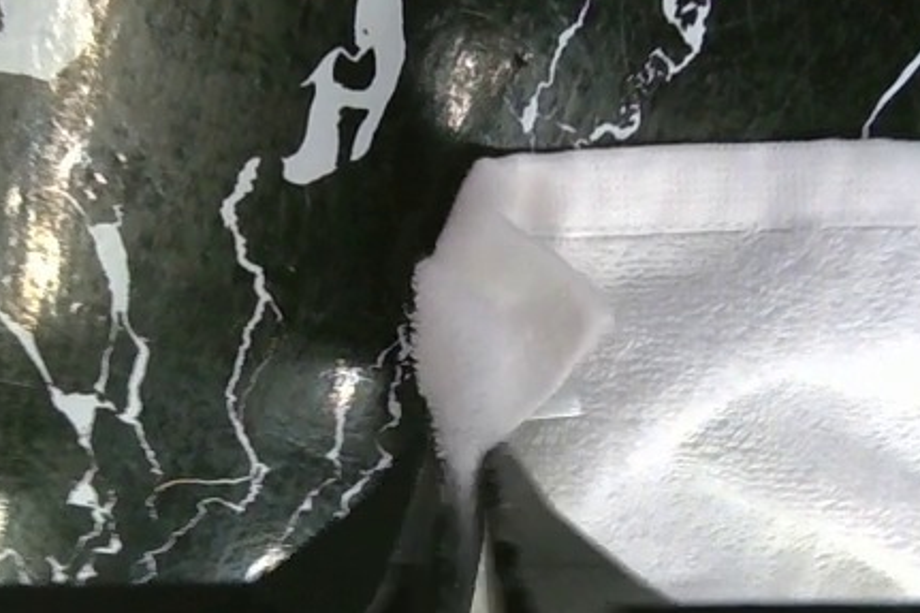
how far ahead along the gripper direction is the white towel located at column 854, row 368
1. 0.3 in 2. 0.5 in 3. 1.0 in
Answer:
3. 1.0 in
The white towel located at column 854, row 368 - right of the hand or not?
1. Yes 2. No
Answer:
1. Yes
